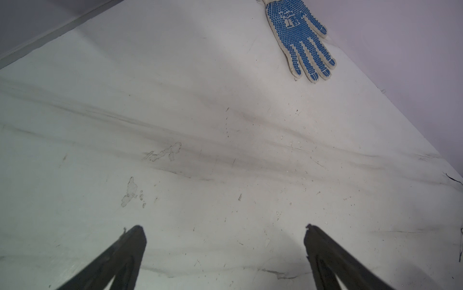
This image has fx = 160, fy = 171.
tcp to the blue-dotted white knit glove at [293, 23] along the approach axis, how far 335 millimetres.
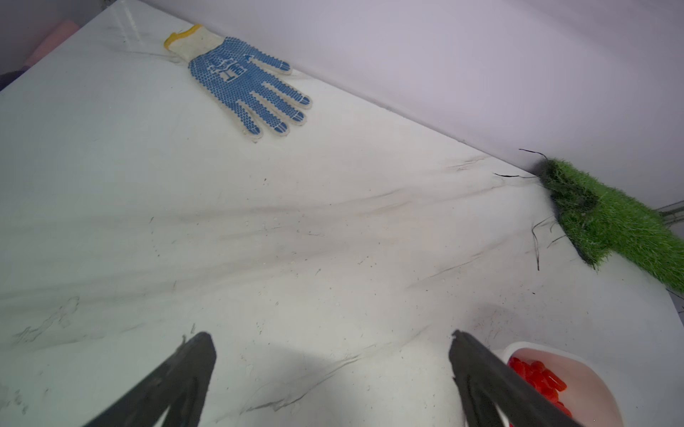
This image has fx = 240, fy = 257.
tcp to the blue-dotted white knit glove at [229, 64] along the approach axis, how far 367 millimetres.
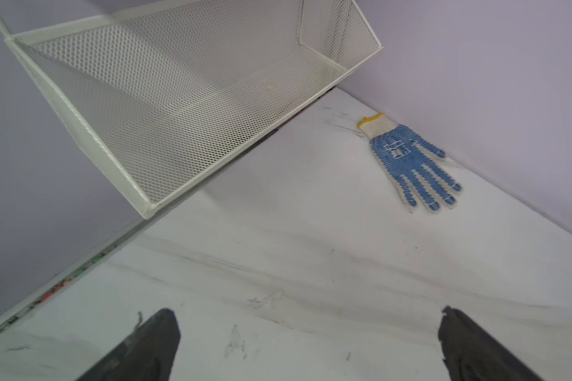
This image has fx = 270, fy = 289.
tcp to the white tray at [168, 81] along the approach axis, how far 217 millimetres.
